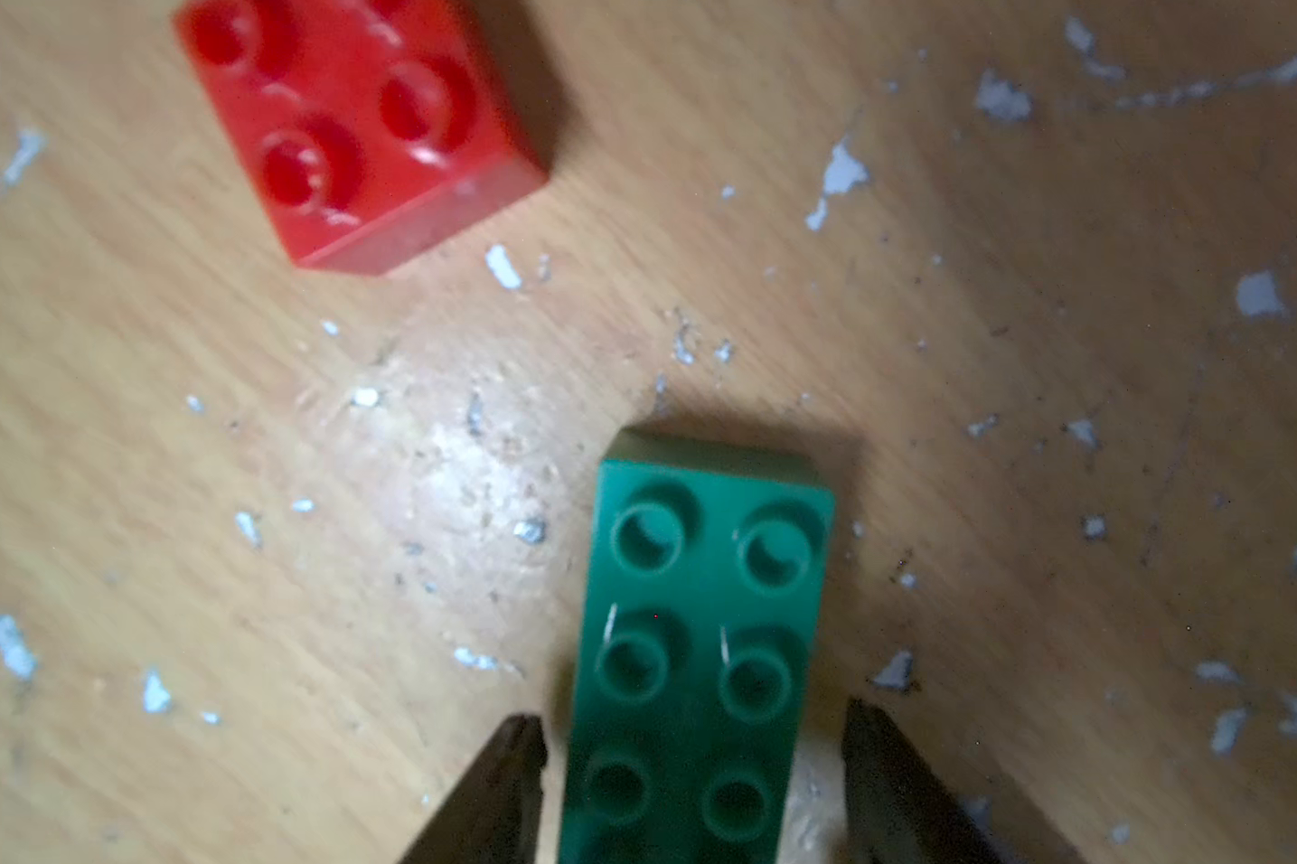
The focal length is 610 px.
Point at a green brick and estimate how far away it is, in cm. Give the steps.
Location: (690, 615)
Endpoints: (576, 675), (803, 707)
Size in the image = sqrt((803 - 576)^2 + (707 - 675)^2) = 229 px
Actual size: about 3.1 cm
Distance from the camera = focal length * actual size / size in the image = 610 * 3.1 / 229 = 8.3 cm
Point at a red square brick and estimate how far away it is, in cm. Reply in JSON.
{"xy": [352, 82], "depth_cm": 7.4}
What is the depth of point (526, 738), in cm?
8.8
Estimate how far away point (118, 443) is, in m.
0.10
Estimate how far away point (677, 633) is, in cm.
8.2
